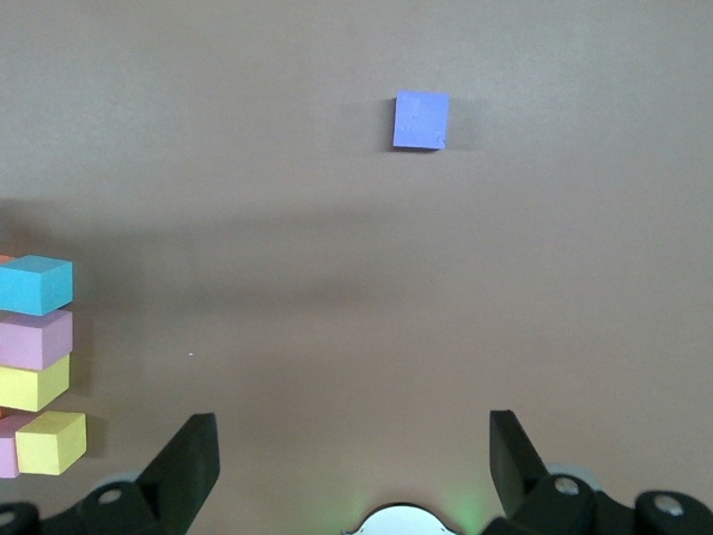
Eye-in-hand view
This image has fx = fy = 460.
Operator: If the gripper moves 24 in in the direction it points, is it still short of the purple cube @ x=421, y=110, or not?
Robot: No
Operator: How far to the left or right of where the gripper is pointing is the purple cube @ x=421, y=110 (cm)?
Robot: 5.6 cm to the right, more or less.
